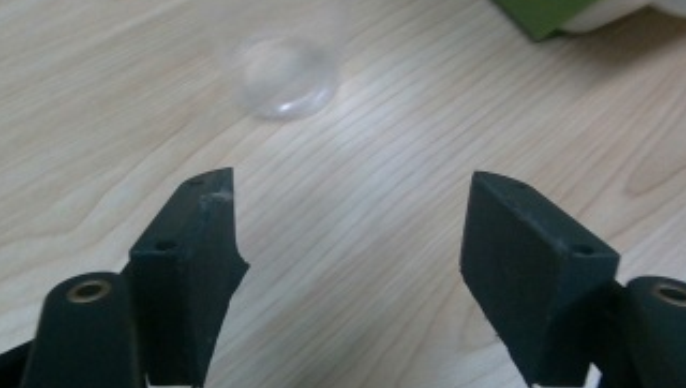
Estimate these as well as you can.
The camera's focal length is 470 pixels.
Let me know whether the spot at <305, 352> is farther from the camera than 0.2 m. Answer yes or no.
No
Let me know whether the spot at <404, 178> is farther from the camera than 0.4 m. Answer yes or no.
No
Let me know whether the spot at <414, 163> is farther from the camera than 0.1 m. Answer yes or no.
Yes
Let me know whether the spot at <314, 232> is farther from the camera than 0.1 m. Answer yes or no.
Yes
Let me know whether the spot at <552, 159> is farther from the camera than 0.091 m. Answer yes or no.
Yes
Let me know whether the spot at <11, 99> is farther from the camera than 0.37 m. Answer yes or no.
No
